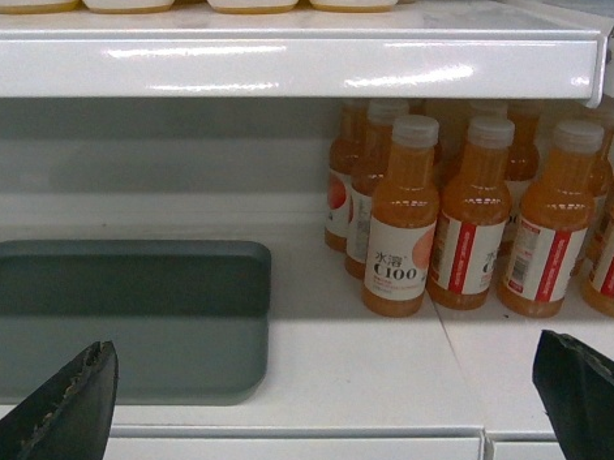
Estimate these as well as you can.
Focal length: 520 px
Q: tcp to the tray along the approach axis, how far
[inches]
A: about 13.7 in
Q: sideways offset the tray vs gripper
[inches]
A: 4.4 in to the left
